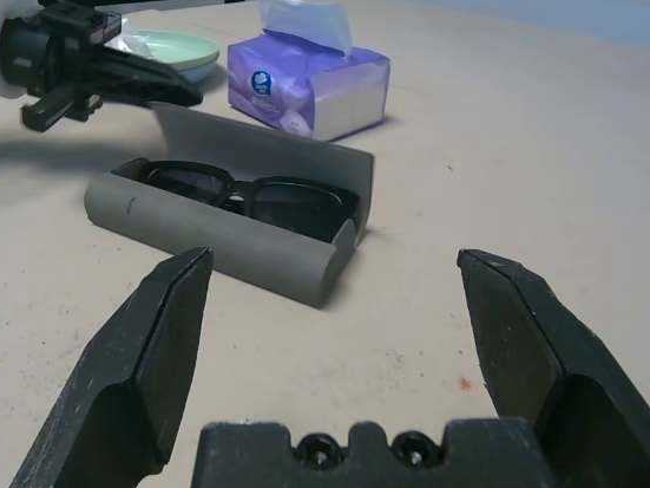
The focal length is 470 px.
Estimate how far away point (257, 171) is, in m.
0.307
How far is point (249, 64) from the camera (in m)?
0.407
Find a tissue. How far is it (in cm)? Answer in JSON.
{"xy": [300, 78], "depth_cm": 38.2}
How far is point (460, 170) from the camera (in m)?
0.375
